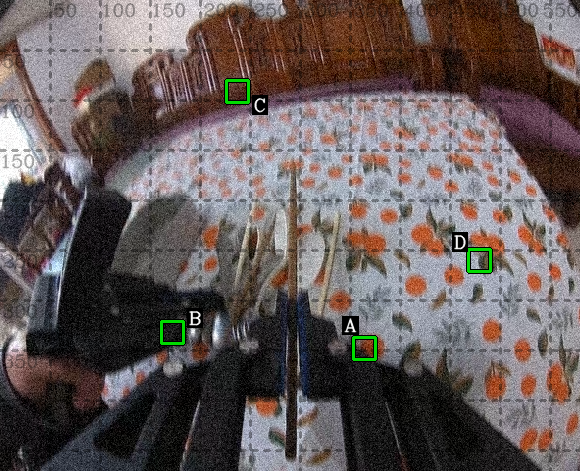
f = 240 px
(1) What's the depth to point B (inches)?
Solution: 5.5 inches
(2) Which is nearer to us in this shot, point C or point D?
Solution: Point D
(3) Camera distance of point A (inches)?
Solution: 7.1 inches
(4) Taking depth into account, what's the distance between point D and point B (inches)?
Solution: 10.9 inches
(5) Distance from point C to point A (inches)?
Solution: 60.4 inches
